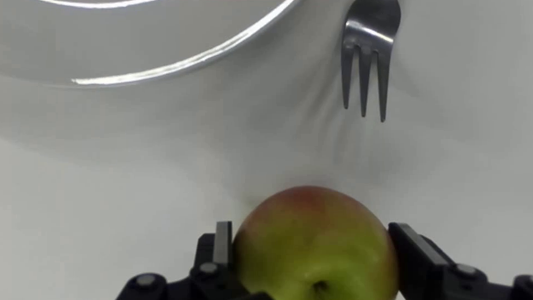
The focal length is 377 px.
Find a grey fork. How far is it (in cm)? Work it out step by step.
Location: (372, 31)
Edges: (340, 52), (390, 60)
Size in pixels = sqrt((390 - 340)**2 + (60 - 52)**2) = 51 px
Real size ~ 2.4 cm
Distance from the camera = focal length * real size / size in pixels = 377 * 2.4 / 51 = 17.7 cm
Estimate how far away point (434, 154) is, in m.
0.19
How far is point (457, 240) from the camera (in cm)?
20.0
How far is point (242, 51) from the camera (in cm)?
17.4
